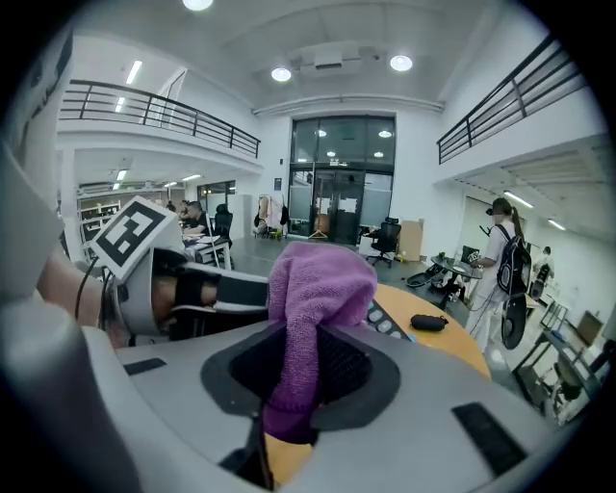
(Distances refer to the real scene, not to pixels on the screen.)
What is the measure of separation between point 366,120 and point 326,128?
4.248 ft

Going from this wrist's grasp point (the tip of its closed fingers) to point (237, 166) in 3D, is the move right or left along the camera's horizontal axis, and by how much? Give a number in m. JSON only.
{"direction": "left", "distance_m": 2.002}

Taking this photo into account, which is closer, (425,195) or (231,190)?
(425,195)

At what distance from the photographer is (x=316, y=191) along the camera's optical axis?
4634mm

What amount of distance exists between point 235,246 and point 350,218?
361.2 centimetres

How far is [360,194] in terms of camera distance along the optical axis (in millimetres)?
4193

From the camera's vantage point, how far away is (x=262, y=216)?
4698mm

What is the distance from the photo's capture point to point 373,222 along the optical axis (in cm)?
426.4

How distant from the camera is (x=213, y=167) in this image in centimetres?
344.4

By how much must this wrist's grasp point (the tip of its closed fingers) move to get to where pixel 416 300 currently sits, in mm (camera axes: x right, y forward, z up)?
(636, 565, -237)

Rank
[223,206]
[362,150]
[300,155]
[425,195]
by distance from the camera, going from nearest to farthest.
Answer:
[223,206]
[425,195]
[362,150]
[300,155]

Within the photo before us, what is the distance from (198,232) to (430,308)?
251.4 cm

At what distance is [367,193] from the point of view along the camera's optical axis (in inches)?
162.14

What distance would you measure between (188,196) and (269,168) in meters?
4.77

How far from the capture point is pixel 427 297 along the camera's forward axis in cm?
187.1

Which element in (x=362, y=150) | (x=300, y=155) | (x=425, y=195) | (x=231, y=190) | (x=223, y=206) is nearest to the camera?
(x=223, y=206)

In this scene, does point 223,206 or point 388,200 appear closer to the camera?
point 223,206

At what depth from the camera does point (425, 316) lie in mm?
472

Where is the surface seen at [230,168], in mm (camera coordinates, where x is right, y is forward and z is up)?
(-2302, 3916, 2513)

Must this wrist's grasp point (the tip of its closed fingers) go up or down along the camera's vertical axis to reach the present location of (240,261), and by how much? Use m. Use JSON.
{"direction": "down", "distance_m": 0.208}

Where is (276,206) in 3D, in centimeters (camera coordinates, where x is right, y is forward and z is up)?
(-89.6, 457.5, 139.4)

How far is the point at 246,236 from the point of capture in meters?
5.09

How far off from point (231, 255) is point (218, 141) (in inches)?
128.58

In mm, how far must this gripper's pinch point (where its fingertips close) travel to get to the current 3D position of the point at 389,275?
3091

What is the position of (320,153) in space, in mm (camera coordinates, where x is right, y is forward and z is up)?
(521, 4259, 3155)

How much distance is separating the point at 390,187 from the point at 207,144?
16.556ft

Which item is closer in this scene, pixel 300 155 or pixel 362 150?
pixel 362 150
